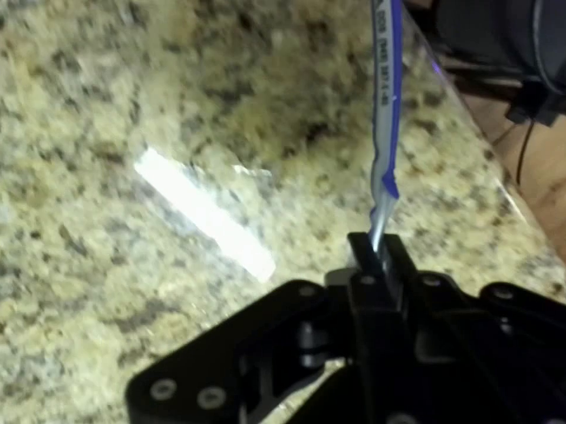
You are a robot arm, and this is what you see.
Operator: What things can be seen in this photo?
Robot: There is a black gripper holding a slim blue and whitish item with printed text, a speckled counter with a bright reflection, and some dark items and a cable over a brown floor.
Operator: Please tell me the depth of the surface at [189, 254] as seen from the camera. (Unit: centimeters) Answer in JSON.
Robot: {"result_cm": 21.0}
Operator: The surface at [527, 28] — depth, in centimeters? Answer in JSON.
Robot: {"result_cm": 29.6}
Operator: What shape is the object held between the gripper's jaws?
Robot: Long, thin and slightly curved
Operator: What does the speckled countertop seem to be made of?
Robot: It seems to be made of granite or a similar speckled stone.
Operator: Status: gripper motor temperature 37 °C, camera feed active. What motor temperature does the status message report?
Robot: The status message reports a gripper motor temperature of 37 °C.
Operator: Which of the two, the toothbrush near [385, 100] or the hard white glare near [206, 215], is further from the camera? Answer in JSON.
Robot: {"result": "hard white glare"}
